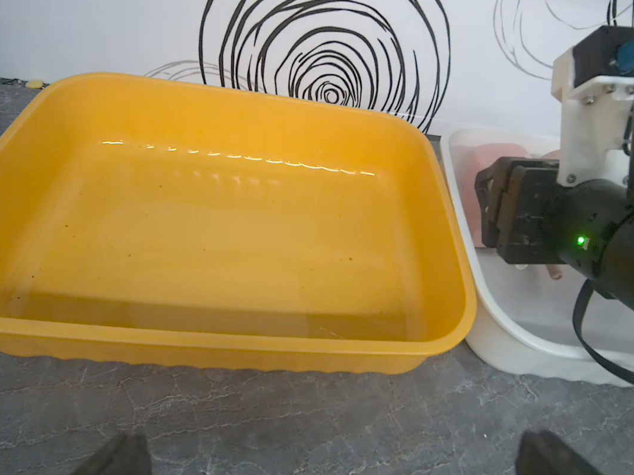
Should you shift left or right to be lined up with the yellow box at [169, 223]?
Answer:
left
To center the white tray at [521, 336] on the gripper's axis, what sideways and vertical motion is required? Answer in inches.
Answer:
right: 5.0; down: 3.7
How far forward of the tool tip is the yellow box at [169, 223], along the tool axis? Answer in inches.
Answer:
10.1
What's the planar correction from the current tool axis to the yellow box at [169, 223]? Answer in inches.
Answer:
left: 5.7; down: 2.9
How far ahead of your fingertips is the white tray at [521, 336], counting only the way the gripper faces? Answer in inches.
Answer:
5.6
